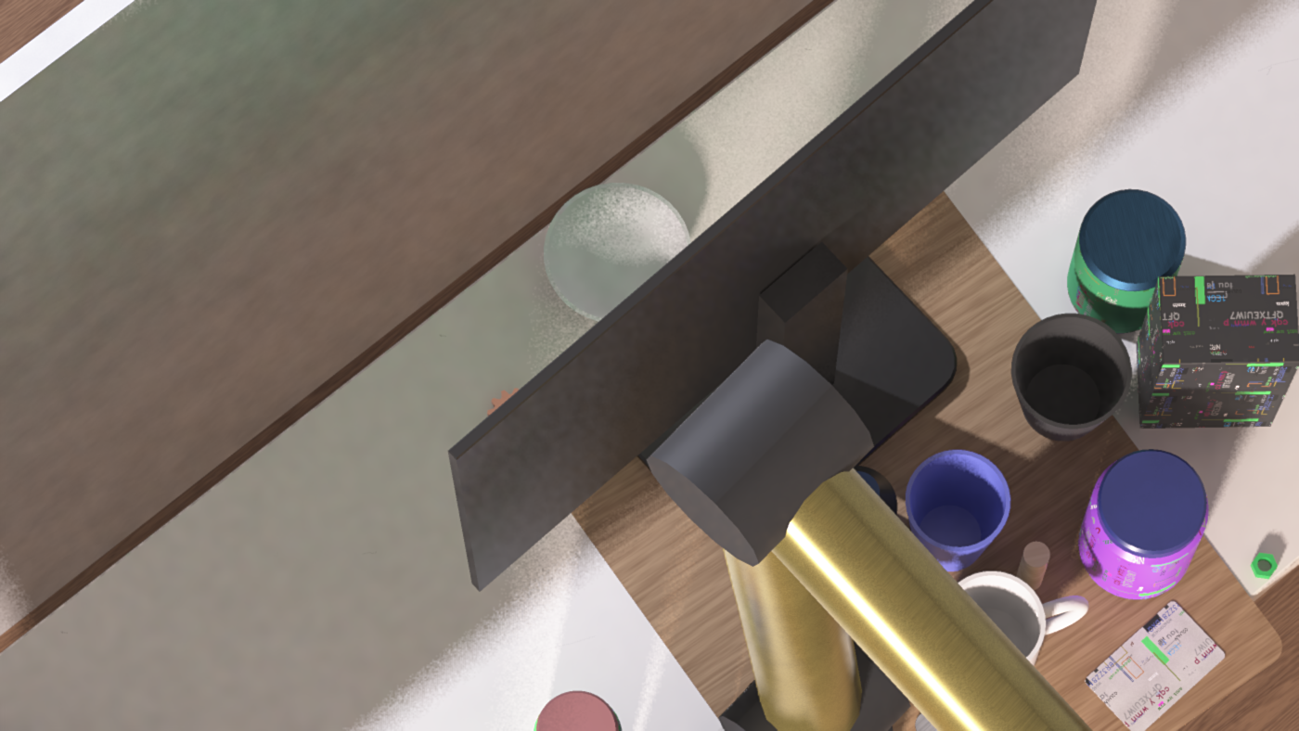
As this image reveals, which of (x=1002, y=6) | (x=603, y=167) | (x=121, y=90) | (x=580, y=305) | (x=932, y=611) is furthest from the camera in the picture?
(x=603, y=167)

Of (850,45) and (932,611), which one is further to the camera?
(850,45)

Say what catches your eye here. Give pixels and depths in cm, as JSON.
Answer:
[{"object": "cup", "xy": [1070, 375], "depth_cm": 326.0}]

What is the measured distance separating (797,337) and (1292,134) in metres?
0.477

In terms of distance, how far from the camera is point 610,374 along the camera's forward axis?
286.7cm

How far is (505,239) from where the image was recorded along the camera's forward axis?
12.997 ft

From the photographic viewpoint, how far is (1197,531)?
3.105 metres

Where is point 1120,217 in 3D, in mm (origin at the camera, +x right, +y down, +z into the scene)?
(325, -102, 3182)

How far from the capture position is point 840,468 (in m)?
2.586

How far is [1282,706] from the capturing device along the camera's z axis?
3.847 metres

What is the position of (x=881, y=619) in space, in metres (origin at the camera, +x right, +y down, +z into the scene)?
(0.130, 0.143, 2.600)

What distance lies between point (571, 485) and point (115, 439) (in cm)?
72.8

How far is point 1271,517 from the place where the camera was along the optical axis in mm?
3235

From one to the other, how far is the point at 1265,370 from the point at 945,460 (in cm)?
22.5

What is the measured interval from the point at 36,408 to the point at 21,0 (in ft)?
2.211

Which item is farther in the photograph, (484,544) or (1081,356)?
(1081,356)

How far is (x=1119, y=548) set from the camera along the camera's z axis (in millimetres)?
3117

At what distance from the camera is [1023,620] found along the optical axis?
319.1 centimetres
